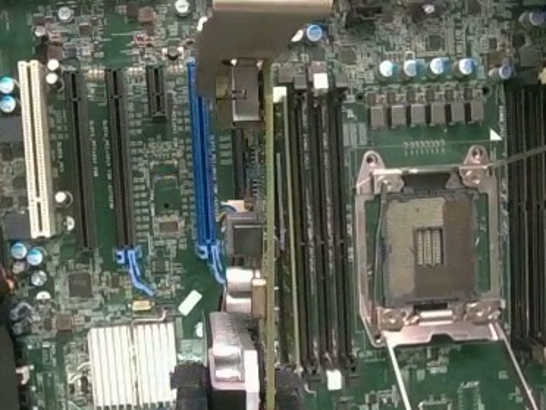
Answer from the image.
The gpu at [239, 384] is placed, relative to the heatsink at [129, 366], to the right in this shot.
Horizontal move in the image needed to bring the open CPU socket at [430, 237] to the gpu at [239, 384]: left.
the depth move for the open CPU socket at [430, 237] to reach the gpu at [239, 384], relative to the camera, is closer
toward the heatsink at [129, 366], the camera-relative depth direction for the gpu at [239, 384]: farther
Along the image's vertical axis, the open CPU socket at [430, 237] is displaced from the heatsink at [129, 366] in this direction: up.
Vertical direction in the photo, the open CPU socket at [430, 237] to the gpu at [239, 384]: down.
